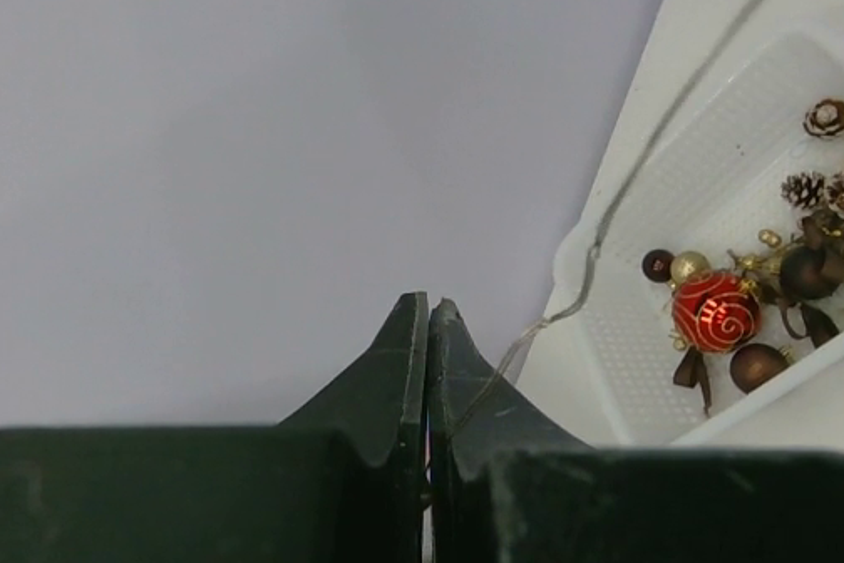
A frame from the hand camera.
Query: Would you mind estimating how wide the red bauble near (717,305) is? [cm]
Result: ~6.9 centimetres
